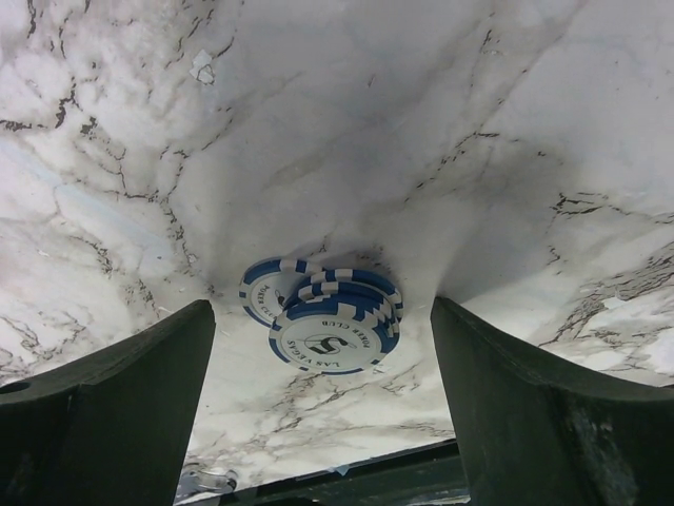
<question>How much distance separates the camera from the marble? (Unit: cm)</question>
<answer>10.5</answer>
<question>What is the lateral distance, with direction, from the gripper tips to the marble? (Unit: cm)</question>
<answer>right 4.0</answer>
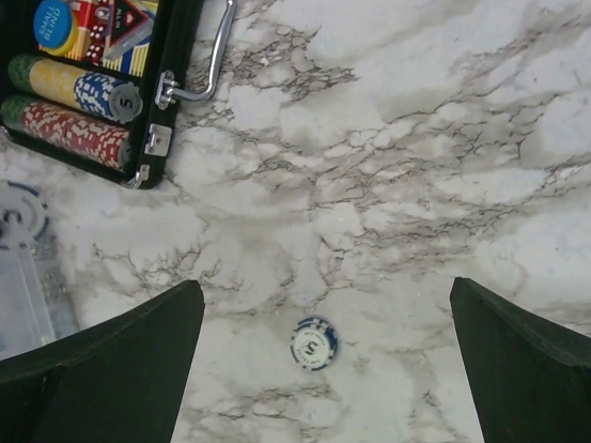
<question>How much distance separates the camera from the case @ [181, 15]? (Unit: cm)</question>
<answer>37.2</answer>
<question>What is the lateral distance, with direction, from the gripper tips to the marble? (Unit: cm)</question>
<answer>right 5.7</answer>
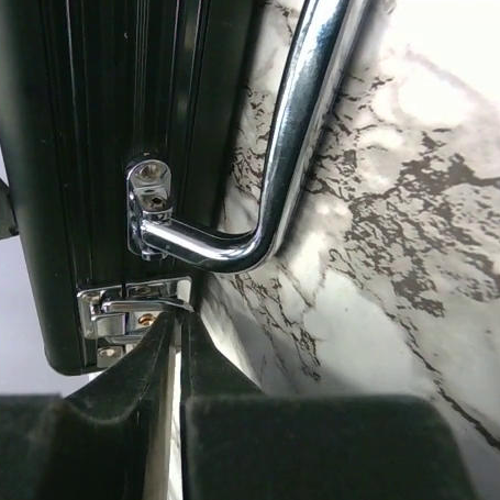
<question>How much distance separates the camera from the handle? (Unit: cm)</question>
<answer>7.0</answer>
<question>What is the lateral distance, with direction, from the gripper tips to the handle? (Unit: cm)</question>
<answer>right 2.8</answer>
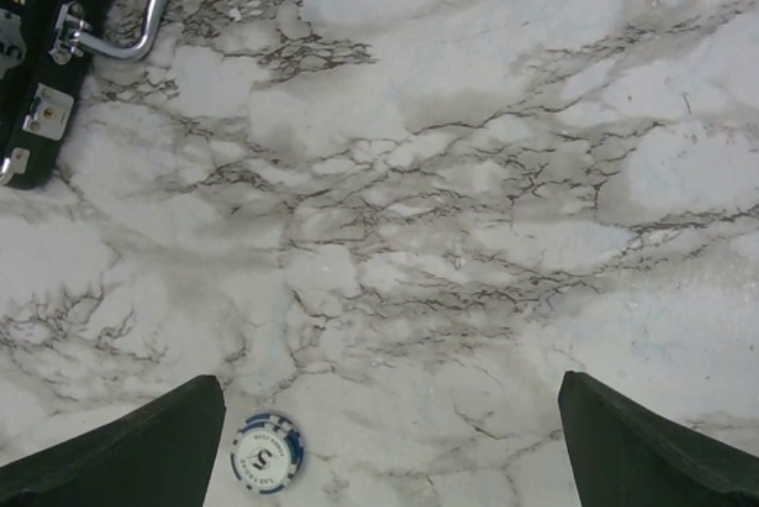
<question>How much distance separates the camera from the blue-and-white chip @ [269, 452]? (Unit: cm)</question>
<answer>31.7</answer>
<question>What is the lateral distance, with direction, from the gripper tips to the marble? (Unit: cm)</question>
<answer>left 0.8</answer>
